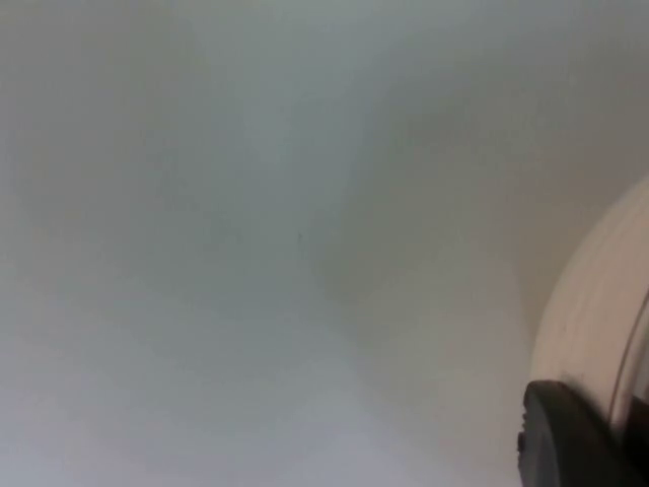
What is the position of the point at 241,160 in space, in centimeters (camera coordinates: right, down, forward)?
(-2.4, -2.7, 17.6)

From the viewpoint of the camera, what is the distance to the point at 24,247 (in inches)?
6.64

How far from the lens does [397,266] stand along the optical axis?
7.17 inches

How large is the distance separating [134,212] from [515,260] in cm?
11.1

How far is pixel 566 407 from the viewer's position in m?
0.10

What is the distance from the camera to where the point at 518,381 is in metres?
0.19

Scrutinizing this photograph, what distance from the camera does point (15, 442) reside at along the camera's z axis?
0.17 meters

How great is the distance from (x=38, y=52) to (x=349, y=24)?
0.09m

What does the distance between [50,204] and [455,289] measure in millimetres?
116

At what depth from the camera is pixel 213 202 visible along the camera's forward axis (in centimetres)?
17.5

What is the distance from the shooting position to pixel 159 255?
17.4cm

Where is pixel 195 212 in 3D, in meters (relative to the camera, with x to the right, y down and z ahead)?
(-0.037, -0.012, 0.175)

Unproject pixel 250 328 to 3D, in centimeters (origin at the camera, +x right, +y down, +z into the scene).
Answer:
(-2.2, 2.1, 17.9)

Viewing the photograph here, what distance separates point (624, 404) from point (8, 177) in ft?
0.51

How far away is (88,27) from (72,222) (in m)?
0.05

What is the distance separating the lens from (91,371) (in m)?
0.17

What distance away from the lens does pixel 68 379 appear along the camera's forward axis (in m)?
0.17

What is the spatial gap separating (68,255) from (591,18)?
16.5cm
